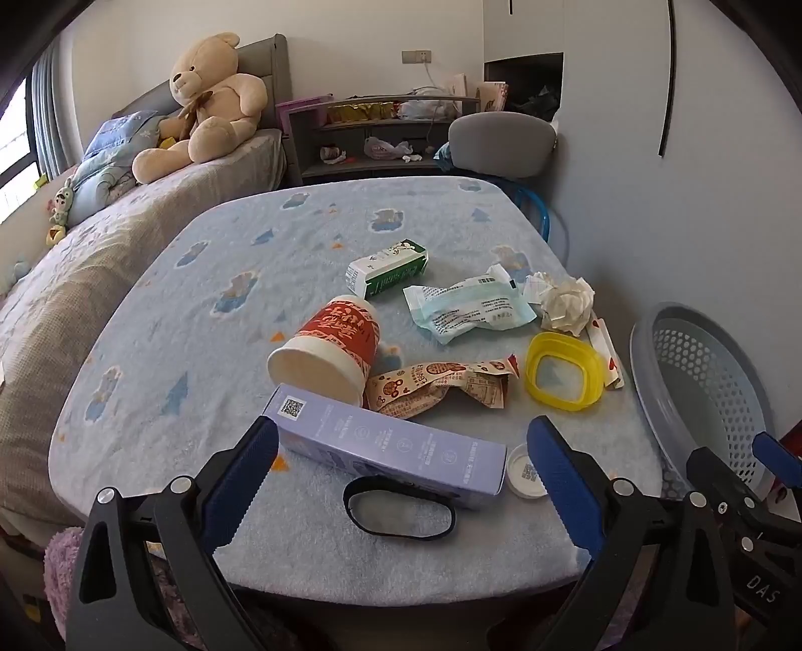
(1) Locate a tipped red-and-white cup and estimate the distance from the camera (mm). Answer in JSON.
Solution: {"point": [326, 345], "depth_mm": 190}
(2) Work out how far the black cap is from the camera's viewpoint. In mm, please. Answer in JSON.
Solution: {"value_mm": null}
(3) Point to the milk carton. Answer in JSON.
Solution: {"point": [386, 270]}
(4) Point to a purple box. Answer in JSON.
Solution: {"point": [391, 450]}
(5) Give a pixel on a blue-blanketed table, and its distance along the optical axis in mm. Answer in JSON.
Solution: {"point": [200, 311], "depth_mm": 323}
